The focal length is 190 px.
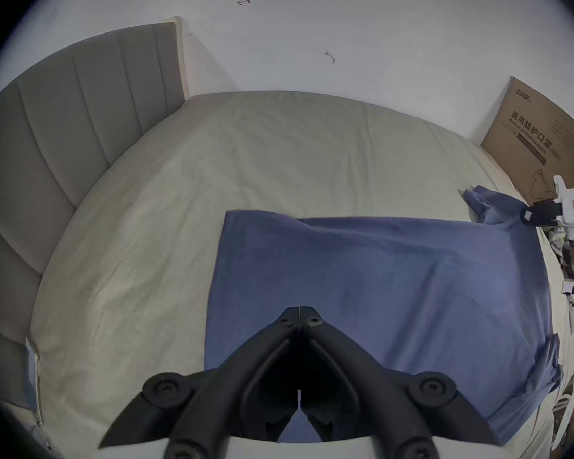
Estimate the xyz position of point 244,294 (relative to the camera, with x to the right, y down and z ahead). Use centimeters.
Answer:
(-4.3, 6.5, 18.6)

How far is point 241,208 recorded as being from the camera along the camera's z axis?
0.254 metres

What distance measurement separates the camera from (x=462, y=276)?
197mm

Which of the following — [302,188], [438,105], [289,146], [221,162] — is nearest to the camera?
[302,188]

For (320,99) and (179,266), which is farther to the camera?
(320,99)

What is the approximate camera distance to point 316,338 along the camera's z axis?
7.5cm

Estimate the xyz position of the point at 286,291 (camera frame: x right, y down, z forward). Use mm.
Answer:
(-1, 62, 190)

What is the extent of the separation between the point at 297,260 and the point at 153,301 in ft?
0.557

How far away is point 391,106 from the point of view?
63.0 centimetres

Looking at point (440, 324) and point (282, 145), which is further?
point (282, 145)

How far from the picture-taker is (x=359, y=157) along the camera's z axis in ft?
1.135

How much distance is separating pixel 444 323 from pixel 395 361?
0.272 feet

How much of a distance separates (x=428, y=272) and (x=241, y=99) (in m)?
0.713

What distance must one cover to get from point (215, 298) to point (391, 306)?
0.186 m

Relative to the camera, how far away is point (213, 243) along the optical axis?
0.221 metres

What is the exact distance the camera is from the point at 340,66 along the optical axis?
1.793 feet

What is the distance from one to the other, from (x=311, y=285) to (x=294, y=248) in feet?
0.153

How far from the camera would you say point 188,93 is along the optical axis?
0.637m

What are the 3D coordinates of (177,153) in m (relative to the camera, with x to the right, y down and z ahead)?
(-0.228, -0.157, 0.346)

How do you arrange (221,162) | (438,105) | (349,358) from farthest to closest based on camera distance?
(438,105) > (221,162) > (349,358)

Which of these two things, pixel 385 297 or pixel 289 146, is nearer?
pixel 385 297

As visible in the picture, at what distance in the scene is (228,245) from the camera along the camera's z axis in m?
0.219

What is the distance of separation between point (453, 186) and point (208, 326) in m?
0.517
